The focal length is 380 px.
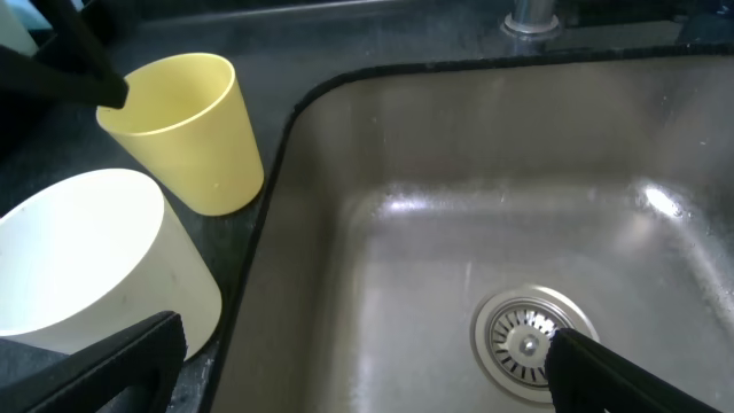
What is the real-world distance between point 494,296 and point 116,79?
37.4 centimetres

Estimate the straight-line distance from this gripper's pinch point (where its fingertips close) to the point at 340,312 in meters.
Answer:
0.31

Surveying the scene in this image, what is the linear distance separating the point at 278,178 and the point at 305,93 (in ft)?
0.32

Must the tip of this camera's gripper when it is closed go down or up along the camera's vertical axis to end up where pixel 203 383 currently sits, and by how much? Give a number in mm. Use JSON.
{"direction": "down", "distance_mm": 58}

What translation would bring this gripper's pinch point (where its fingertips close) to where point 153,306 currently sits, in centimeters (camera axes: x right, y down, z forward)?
(-8.7, 0.9, 5.4)

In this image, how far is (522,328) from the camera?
1.241 ft

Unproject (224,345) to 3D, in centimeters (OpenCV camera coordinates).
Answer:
(-7.8, 7.5, 20.6)

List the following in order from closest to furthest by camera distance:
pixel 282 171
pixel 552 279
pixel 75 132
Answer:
pixel 282 171, pixel 75 132, pixel 552 279

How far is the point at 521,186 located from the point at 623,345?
0.644ft

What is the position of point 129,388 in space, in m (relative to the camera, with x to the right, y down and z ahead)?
(-0.048, 0.036, 0.075)

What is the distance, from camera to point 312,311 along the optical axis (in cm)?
36.0

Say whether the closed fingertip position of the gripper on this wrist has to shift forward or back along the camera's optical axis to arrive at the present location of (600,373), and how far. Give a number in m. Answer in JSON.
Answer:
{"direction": "back", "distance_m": 0.024}

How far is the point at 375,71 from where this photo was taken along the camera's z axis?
35.8cm

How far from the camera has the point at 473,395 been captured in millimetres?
348

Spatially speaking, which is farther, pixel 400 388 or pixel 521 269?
pixel 521 269

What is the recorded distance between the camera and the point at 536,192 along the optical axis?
45.6 cm

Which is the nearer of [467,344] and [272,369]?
[272,369]

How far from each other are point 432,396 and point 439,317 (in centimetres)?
7.7

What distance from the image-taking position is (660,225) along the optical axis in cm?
41.5

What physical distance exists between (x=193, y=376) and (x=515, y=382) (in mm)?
289

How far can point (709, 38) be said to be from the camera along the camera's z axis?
0.33m

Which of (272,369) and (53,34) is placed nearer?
(272,369)

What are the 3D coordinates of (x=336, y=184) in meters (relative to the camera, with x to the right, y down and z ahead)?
(-0.032, -0.029, 0.427)

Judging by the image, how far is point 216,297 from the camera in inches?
8.14

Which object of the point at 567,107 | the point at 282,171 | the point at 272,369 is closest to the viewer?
the point at 272,369

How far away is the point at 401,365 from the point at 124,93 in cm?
31.8

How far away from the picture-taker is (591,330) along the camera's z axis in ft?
1.19
